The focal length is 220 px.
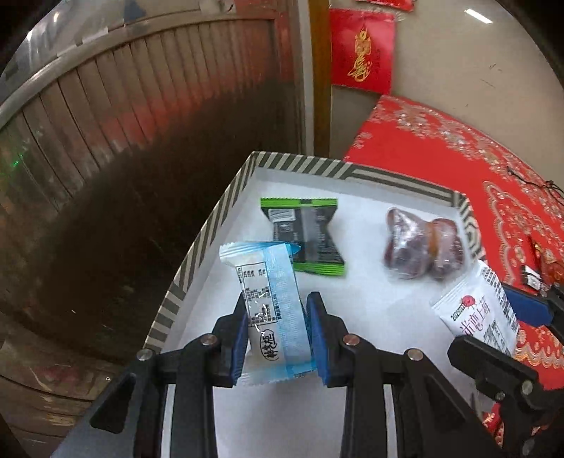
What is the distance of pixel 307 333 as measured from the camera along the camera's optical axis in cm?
10.1

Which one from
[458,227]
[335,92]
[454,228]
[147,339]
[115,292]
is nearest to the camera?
[147,339]

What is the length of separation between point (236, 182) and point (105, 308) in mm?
242

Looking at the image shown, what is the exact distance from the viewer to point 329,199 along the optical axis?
0.171 meters

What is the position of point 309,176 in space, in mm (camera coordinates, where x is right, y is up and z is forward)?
(30, 64, 202)

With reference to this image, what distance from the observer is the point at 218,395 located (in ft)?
0.370

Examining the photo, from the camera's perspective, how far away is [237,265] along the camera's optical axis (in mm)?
113

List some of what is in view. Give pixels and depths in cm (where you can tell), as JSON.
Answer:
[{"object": "striped tray", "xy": [197, 253], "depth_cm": 14.6}, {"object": "shutter", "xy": [88, 176]}, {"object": "blue pack", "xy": [271, 310], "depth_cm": 10.3}]

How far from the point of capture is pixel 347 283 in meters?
0.153

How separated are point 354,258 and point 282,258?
7.7 cm

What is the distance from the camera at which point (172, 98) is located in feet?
0.667

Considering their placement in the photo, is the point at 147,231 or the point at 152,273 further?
the point at 152,273

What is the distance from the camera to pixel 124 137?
0.173m

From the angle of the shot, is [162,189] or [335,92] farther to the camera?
[335,92]

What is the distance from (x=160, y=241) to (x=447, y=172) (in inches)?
16.80

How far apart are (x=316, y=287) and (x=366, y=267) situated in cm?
4.4

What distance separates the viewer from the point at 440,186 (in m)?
0.158

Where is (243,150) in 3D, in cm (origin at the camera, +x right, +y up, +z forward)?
(-6.8, 17.7, 38.7)
